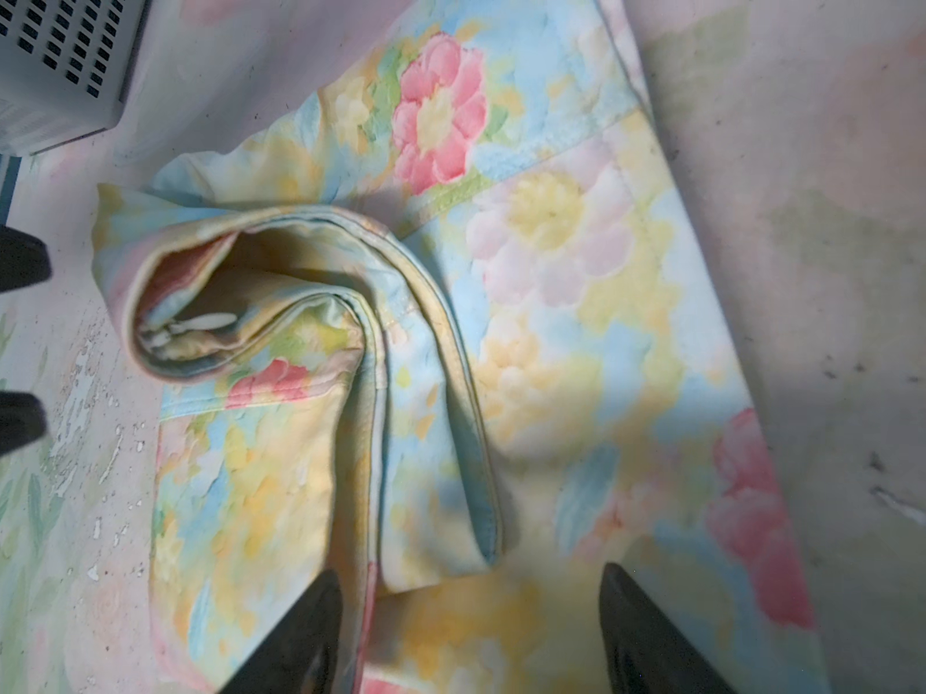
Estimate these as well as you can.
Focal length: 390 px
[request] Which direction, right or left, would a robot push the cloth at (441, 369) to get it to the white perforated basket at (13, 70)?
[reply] left
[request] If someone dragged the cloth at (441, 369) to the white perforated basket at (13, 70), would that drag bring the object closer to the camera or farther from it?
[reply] farther
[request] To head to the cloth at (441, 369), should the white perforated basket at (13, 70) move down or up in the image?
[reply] down
